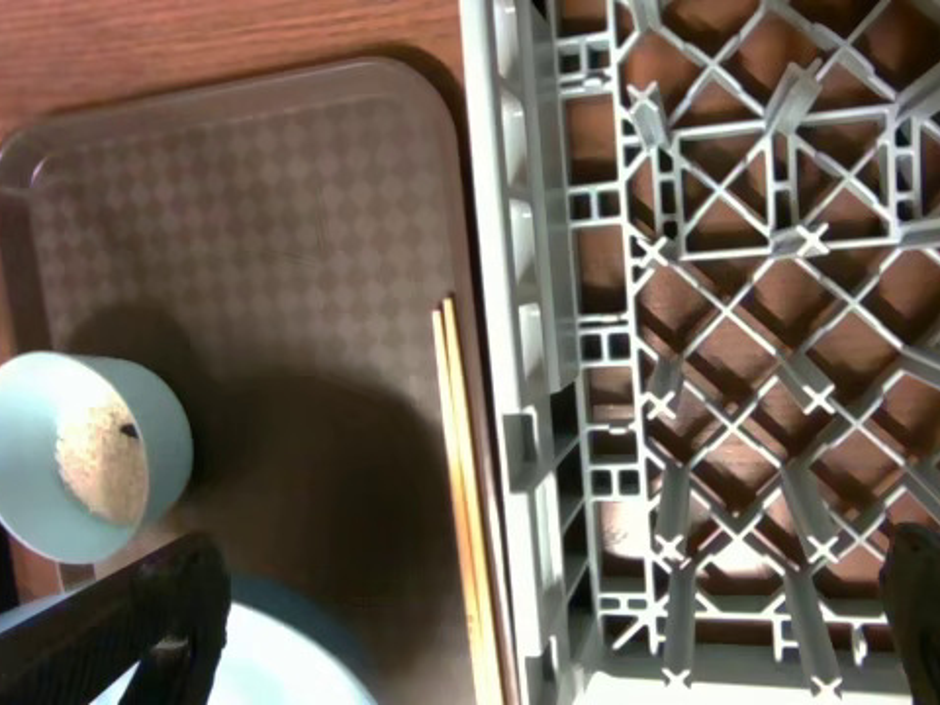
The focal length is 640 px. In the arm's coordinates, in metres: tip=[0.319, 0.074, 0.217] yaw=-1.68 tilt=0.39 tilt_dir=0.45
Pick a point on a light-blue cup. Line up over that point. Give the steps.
Light-blue cup: at (42, 382)
Where the gripper would land: (655, 384)
Gap right in the image ≈ -0.352 m
Gap up in the image ≈ -0.013 m
Image right, in the arm's axes = (cos(yaw), sin(yaw)) = (cos(-1.68), sin(-1.68)) = (-0.109, -0.994)
Image up, in the arm's axes = (-sin(yaw), cos(yaw)) = (0.994, -0.109)
Move = gap right · image right + gap up · image up = -0.352 · (-0.109, -0.994) + (-0.013) · (0.994, -0.109) = (0.025, 0.351) m
New position = tip + move = (0.319, 0.074) + (0.025, 0.351) = (0.344, 0.425) m
Length of the move = √(0.025² + 0.351²) = 0.352 m
Already lined up (within 0.02 m)? 0.352 ≥ 0.02, so no
